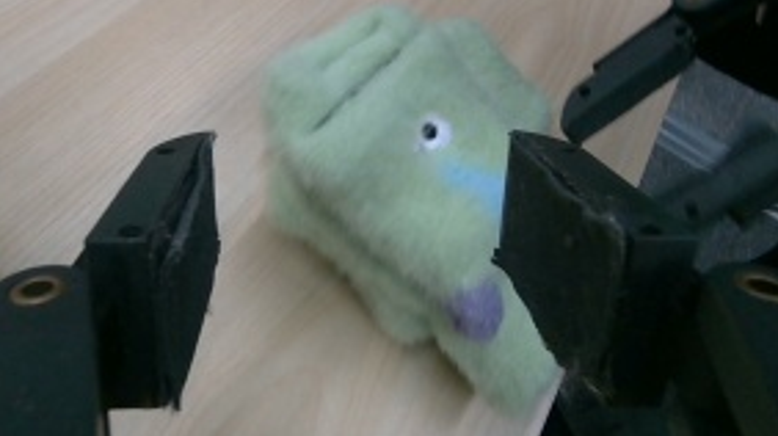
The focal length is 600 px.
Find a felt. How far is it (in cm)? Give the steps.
Location: (398, 103)
Opposite edges: (403, 11), (414, 342)
Apparent size = sqrt((414 - 403)**2 + (342 - 11)**2) = 331 px
Physical size ~ 9.3 cm
Depth = focal length * physical size / apparent size = 600 * 9.3 / 331 = 16.9 cm
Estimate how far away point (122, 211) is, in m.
0.075
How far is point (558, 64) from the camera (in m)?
0.255
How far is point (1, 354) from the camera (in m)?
0.056
